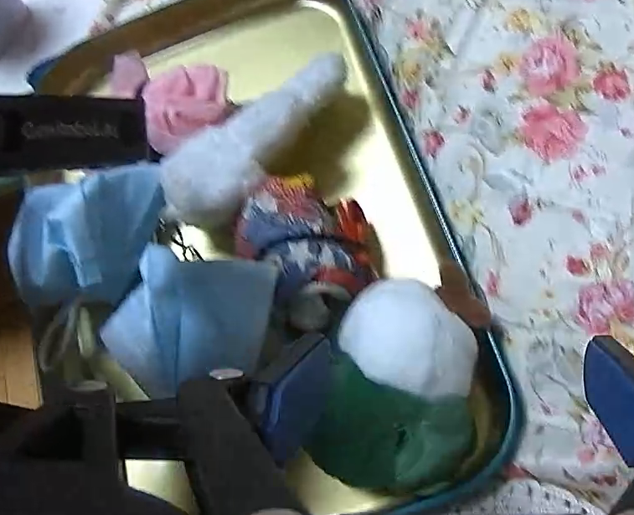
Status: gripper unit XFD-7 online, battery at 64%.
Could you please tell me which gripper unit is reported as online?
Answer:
The gripper unit reported as online is XFD-7.
What's the z-distance of the green-and-white soft toy at 401,387 from the camera? I need it in meters.
Answer:
0.211
Less than 0.45 meters from the camera: is that where the point at 363,375 is? True or false?
Answer:
true
Say the depth of the patterned soft toy at 301,233. I need it in meters.
Answer:
0.243
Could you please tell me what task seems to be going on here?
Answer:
Picking up or placing soft items
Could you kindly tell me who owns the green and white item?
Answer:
I'm sorry, but I can't tell from the photo who owns it.
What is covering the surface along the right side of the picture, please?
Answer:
A floral-patterned cloth
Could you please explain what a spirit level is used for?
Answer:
A spirit level is used to check whether a surface is perfectly horizontal or vertical.
